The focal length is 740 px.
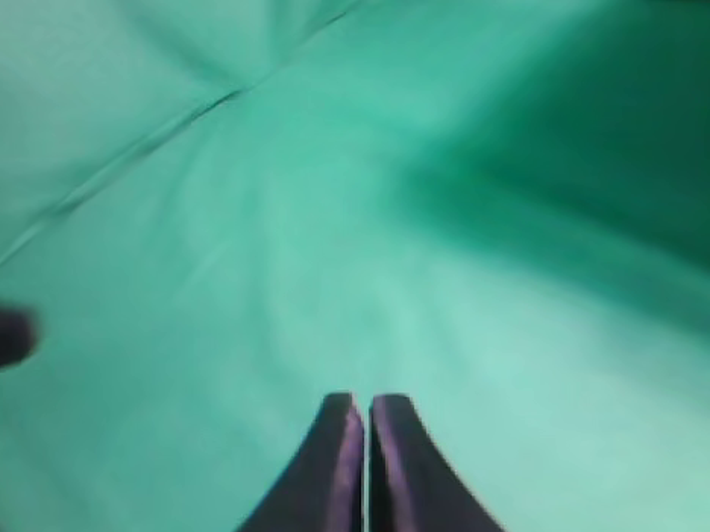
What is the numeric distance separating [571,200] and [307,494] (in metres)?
0.518

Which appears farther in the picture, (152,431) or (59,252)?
(59,252)

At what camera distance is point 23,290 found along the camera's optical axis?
0.648 m

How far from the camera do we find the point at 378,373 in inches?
19.58

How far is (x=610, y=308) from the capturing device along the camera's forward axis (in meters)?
0.498

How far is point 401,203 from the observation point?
601mm

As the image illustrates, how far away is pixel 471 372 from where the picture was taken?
1.625ft

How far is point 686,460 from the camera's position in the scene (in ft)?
1.380

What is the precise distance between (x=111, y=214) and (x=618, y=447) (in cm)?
47.2

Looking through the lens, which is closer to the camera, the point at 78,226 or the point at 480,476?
the point at 480,476

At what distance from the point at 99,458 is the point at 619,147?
449 mm

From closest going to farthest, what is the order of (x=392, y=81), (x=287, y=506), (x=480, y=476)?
(x=287, y=506) < (x=480, y=476) < (x=392, y=81)

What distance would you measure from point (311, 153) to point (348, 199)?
75 millimetres

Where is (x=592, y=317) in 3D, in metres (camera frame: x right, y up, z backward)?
(0.158, -0.034, -0.498)

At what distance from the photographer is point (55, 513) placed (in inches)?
19.26

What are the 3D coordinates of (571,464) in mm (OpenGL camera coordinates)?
(125, -114, -437)

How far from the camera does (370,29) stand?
0.797m

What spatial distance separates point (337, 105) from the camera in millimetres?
710

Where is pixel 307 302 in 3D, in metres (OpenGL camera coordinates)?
(-0.035, -0.027, -0.550)

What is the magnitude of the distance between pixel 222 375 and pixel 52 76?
1.006 feet

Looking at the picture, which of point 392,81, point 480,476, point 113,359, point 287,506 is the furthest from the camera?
point 392,81

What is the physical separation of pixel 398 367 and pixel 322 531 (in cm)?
42.4

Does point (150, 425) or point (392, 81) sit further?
point (392, 81)
